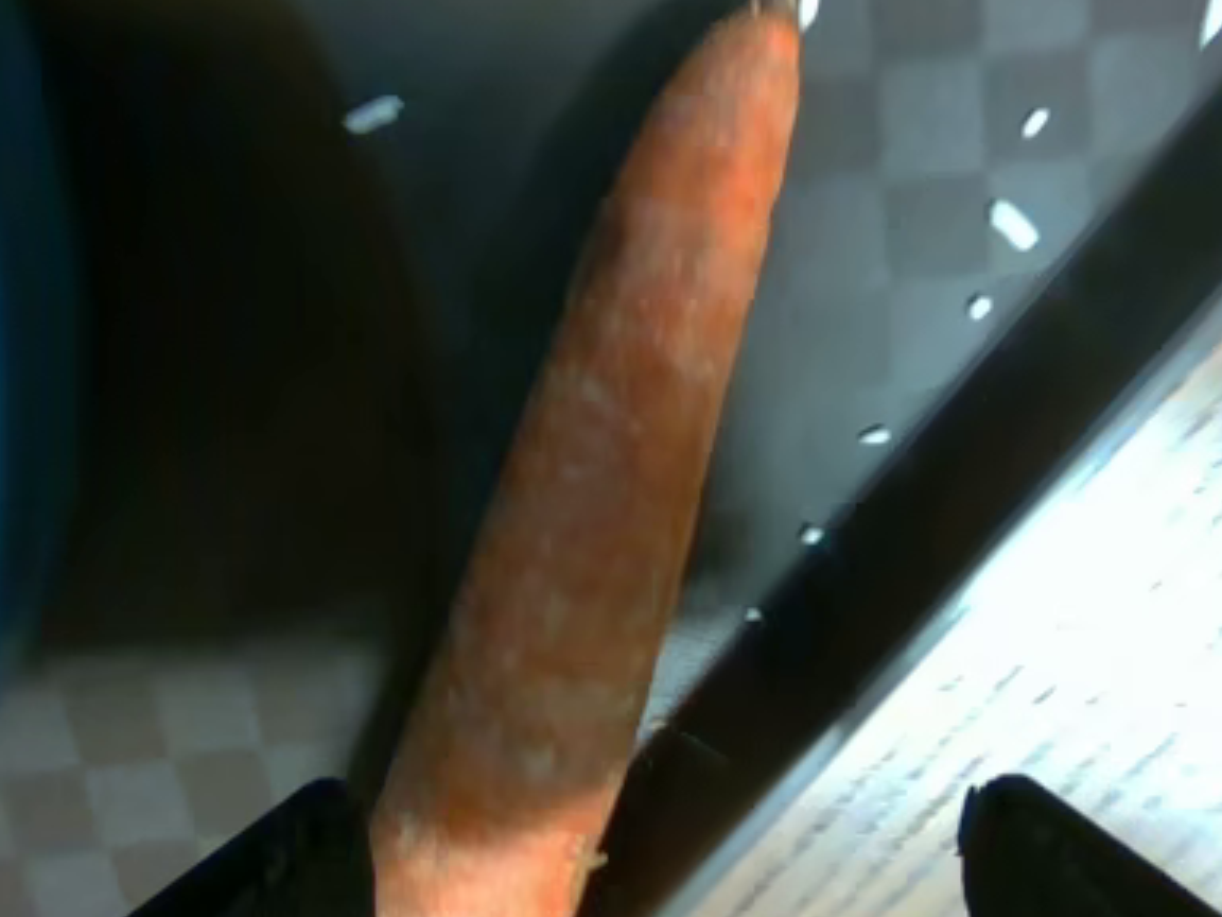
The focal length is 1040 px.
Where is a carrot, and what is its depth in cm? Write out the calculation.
Position in the image: (520, 730)
Endpoints: (498, 490), (687, 559)
Span in pixels = √((687 − 498)² + (559 − 490)²) = 201 px
Real span ≈ 2.1 cm
Depth = focal length × real span ÷ span in pixels = 1040 × 2.1 ÷ 201 = 10.9 cm
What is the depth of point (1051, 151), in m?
0.120
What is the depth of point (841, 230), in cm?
12.2
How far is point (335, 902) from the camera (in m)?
0.087
